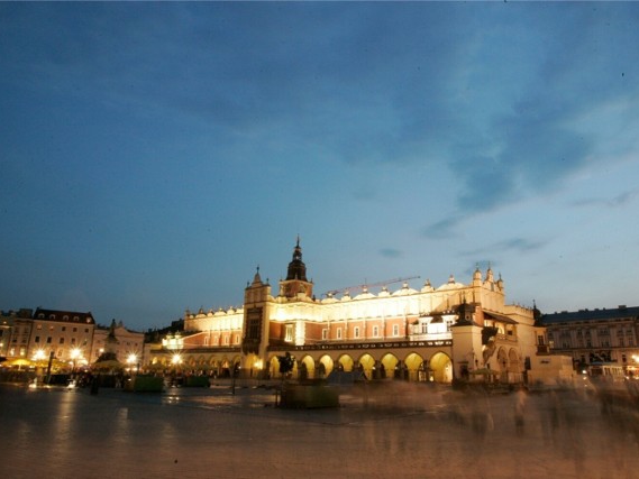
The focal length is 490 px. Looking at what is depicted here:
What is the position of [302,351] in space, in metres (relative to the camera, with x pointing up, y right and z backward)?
(-14.76, -2.19, -63.62)

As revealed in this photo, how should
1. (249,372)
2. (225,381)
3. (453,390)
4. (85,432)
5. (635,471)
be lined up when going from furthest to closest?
1. (249,372)
2. (225,381)
3. (453,390)
4. (85,432)
5. (635,471)

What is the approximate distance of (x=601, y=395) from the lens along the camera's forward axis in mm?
32997

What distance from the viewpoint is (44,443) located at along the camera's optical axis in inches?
403

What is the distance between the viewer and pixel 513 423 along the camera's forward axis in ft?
52.8

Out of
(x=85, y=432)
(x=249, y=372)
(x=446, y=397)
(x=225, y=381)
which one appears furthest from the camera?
(x=249, y=372)

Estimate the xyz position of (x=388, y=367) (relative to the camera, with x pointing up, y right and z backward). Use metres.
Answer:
(-14.54, 7.75, -54.97)

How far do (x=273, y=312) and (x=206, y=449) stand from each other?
63392 millimetres

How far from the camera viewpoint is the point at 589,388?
147 feet

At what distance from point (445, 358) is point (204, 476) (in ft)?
154

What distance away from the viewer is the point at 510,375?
53.9 m

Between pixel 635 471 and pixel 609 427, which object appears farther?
pixel 609 427

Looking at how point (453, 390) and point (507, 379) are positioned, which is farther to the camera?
point (507, 379)

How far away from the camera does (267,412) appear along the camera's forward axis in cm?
1947

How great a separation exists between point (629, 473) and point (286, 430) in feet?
27.7

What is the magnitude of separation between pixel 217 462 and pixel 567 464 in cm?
647

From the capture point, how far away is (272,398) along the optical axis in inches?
1171

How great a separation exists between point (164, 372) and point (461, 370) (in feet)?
150

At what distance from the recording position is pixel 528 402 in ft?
91.7

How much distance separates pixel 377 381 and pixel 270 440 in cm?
3433

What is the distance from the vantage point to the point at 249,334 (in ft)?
236

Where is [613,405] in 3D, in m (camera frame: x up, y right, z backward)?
(-8.27, 14.59, -24.04)

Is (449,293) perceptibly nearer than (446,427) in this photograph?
No
